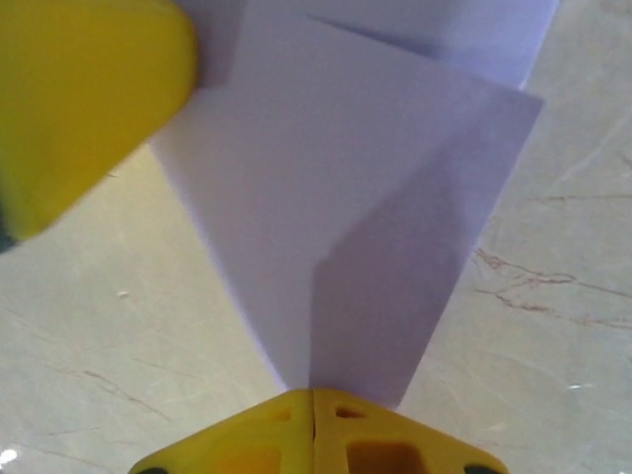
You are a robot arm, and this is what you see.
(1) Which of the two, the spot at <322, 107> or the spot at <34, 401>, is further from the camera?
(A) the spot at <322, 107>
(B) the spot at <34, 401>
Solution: (B)
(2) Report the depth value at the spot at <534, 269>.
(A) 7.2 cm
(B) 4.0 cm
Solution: (A)
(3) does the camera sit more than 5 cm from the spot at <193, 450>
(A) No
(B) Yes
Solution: (B)
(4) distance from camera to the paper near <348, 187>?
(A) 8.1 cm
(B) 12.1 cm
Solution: (A)
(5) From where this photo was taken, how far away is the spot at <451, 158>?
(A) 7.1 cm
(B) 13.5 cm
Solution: (A)
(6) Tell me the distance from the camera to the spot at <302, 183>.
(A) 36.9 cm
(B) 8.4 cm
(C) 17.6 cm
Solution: (B)
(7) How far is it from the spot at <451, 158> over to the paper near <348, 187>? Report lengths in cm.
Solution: 1.8 cm.
